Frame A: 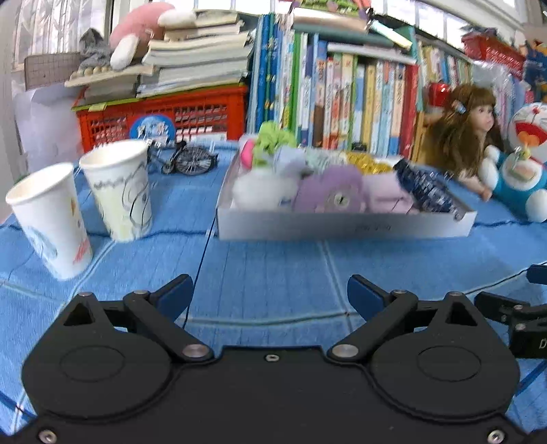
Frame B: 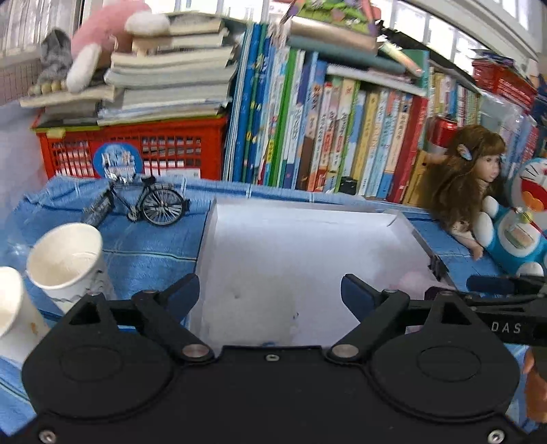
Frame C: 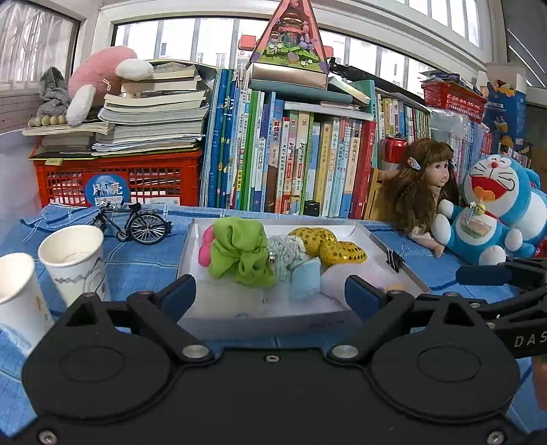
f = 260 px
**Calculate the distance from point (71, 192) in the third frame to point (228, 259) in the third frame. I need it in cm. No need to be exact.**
42 centimeters

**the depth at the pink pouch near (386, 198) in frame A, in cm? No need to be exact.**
27 centimeters

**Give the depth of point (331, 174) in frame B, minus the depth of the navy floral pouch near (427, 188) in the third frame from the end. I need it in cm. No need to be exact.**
23 centimeters

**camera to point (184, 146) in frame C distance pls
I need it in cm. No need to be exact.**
39 centimeters

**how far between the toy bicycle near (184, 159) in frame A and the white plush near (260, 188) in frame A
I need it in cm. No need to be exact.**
21 centimeters

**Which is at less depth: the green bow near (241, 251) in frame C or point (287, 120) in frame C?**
the green bow near (241, 251) in frame C

